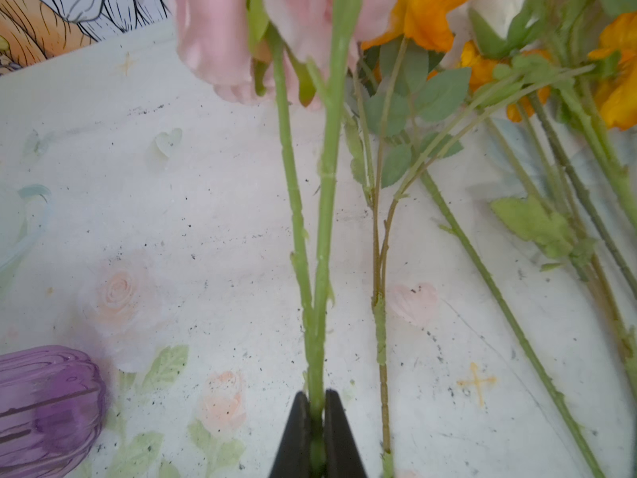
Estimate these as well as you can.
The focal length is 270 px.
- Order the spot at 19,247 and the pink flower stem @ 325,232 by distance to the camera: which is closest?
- The pink flower stem @ 325,232.
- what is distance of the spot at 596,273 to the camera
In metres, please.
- 0.18 m.
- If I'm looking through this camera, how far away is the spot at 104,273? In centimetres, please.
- 28 cm.
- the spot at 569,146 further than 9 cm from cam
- Yes.
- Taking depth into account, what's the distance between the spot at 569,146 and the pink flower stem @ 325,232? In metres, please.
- 0.25 m.
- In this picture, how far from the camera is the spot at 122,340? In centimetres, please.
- 25 cm.
